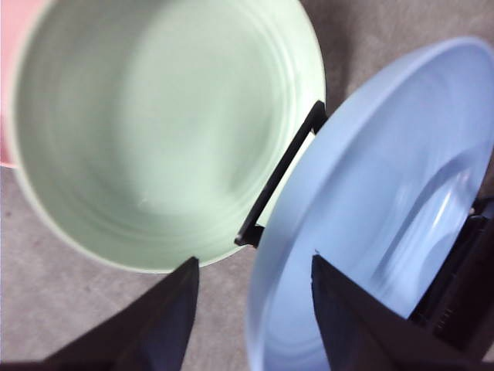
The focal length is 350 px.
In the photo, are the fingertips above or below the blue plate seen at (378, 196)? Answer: The fingertips appear below the blue plate seen at (378, 196) in the photo.
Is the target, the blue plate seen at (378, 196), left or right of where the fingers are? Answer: The side of the gripper that the blue plate seen at (378, 196) is on is the right.
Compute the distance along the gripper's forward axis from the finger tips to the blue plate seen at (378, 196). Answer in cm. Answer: Ignoring sideways offset, the blue plate seen at (378, 196) is ahead of the fingertips along the gripper's pointing direction by 8.3 cm.
